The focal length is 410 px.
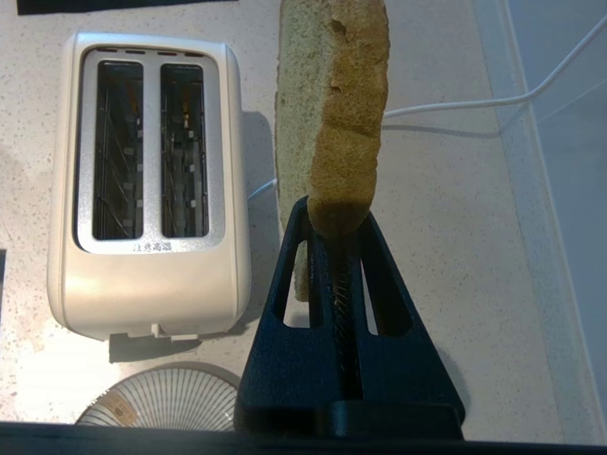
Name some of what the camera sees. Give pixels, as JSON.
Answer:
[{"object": "power cord", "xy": [453, 105]}]

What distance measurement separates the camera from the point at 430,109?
1.686ft

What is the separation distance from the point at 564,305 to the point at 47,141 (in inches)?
23.82

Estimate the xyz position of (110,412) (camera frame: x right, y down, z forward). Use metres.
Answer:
(-0.173, 0.165, 0.357)

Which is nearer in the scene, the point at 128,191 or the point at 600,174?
the point at 128,191

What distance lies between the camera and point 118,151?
10.93 inches

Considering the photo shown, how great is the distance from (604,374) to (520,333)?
0.088 metres

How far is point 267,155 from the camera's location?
47.4 centimetres

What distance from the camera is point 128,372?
380 millimetres

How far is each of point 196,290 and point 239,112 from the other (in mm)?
132

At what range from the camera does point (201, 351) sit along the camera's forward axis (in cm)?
40.2

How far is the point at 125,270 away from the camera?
249 mm

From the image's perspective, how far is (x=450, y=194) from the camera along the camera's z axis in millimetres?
527

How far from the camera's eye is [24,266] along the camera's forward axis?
1.245 feet

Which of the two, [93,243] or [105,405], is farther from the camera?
[105,405]

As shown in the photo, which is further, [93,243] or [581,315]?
[581,315]

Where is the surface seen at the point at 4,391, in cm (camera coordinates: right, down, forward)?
(-26.7, 14.6, 35.3)

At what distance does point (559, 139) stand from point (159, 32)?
1.632ft
